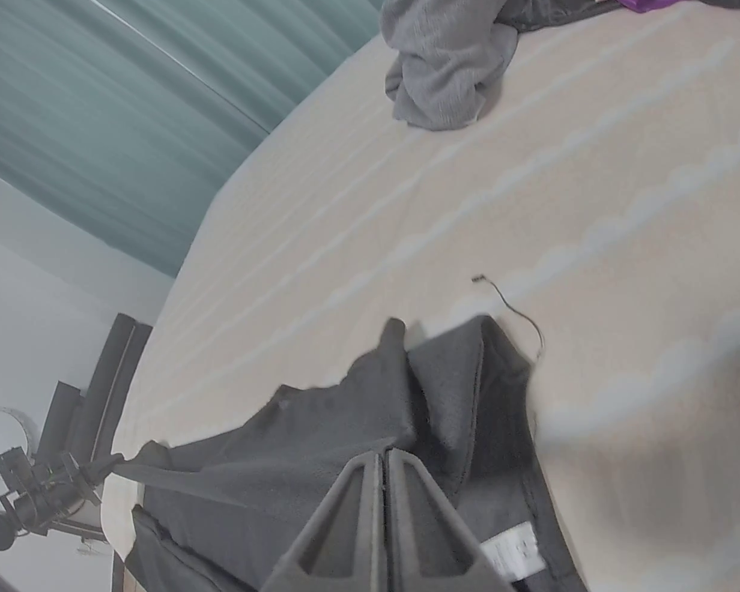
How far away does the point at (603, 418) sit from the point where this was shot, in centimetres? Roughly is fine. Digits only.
11
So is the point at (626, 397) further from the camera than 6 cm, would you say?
Yep
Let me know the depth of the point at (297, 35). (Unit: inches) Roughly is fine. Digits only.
44
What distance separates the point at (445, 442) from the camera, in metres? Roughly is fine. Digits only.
0.13
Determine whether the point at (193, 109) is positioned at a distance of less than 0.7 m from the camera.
Nope
